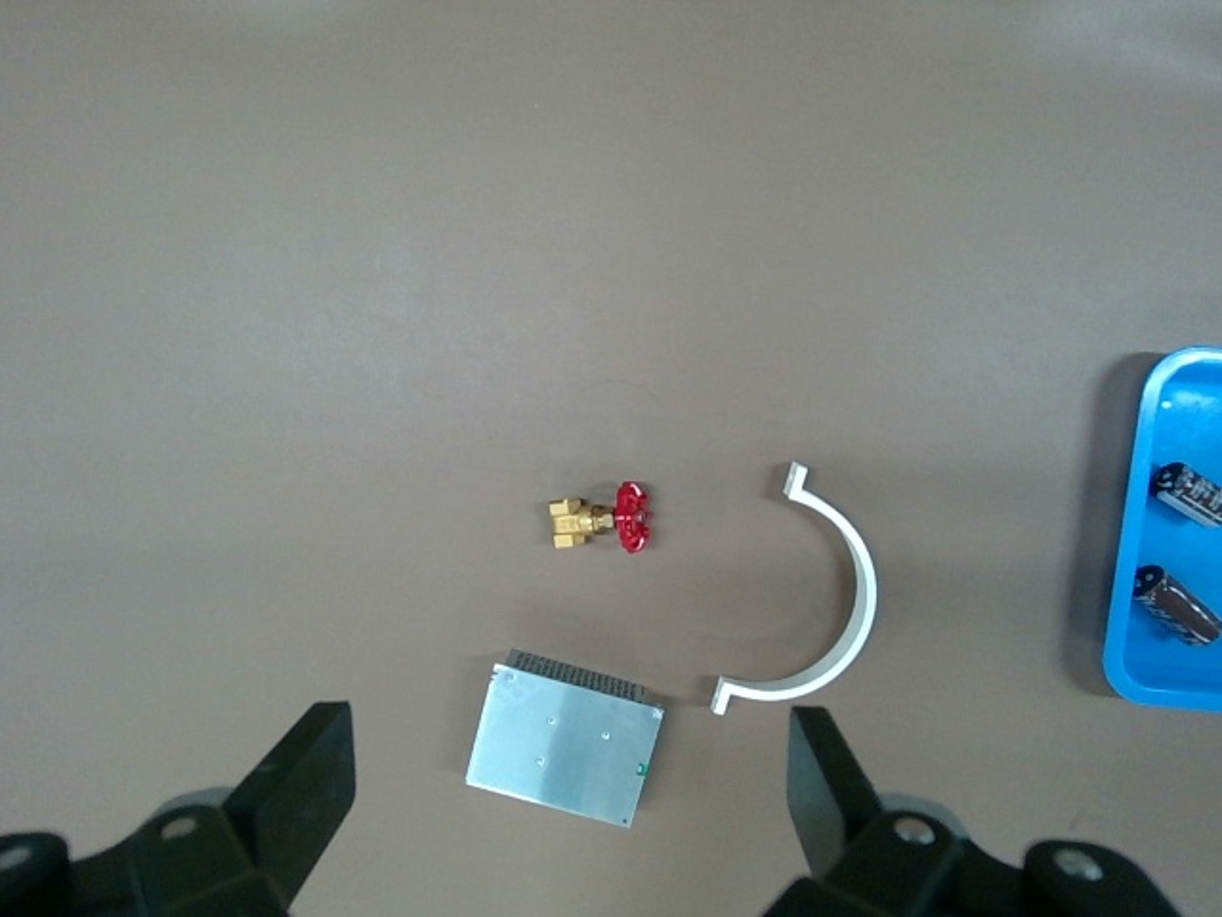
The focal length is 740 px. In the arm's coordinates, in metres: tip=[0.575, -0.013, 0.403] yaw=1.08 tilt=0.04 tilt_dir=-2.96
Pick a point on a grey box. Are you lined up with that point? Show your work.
Grey box: pixel (566, 736)
Where the gripper would land: (617, 526)
Offset right in the picture ≈ -0.042 m
Offset up in the picture ≈ -0.159 m
Picture right, in the arm's axes = (cos(yaw), sin(yaw)) = (cos(1.08), sin(1.08)) = (0.471, 0.882)
Picture up, in the arm's axes = (-sin(yaw), cos(yaw)) = (-0.882, 0.471)
Move = offset right × picture right + offset up × picture up = -0.042 × (0.471, 0.882) + (-0.159) × (-0.882, 0.471) = (0.120, -0.112) m
Goal = tip + move = (0.575, -0.013) + (0.120, -0.112) = (0.695, -0.125) m
Distance to move = √(0.120² + (-0.112)²) = 0.164 m
Lined up (within 0.02 m)? 0.164 ≥ 0.02, so no
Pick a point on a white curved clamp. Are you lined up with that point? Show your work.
White curved clamp: pixel (842, 654)
Where the gripper would land: (617, 526)
Offset right in the picture ≈ 0.166 m
Offset up in the picture ≈ -0.103 m
Picture right, in the arm's axes = (cos(yaw), sin(yaw)) = (cos(1.08), sin(1.08)) = (0.471, 0.882)
Picture up, in the arm's axes = (-sin(yaw), cos(yaw)) = (-0.882, 0.471)
Move = offset right × picture right + offset up × picture up = 0.166 × (0.471, 0.882) + (-0.103) × (-0.882, 0.471) = (0.169, 0.098) m
Goal = tip + move = (0.575, -0.013) + (0.169, 0.098) = (0.744, 0.085) m
Distance to move = √(0.169² + 0.098²) = 0.195 m
Lined up (within 0.02 m)? 0.195 ≥ 0.02, so no
